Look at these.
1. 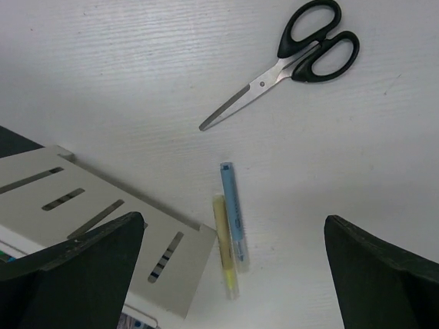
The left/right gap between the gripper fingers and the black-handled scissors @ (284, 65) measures 4 centimetres to the right.
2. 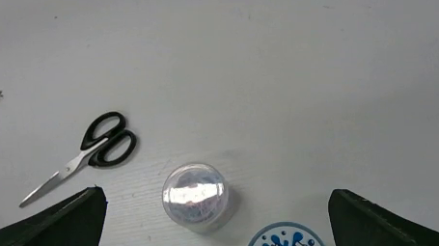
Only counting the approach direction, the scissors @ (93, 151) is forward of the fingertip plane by 19 centimetres.
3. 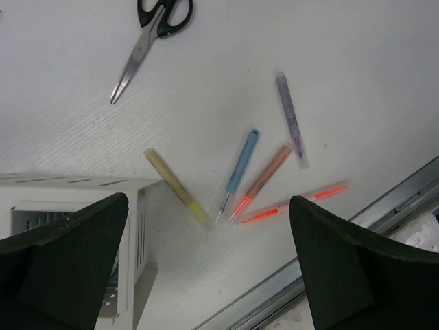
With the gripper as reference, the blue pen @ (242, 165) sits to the right.
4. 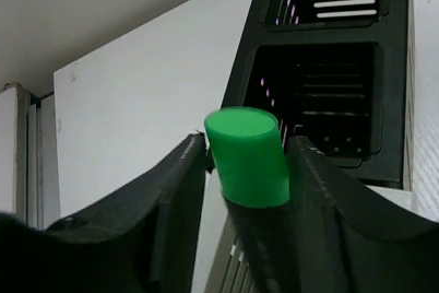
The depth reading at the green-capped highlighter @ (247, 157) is 13 centimetres.
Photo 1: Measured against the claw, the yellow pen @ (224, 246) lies left.
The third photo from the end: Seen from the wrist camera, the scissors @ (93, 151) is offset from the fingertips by 14 centimetres to the left.
